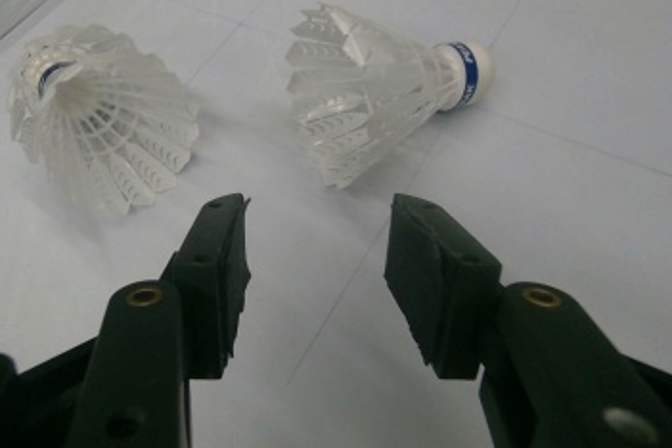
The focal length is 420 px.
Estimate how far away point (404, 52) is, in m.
0.139
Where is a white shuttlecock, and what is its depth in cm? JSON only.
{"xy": [374, 81], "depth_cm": 12.9}
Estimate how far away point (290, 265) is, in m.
0.158
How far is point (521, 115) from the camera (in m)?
0.174
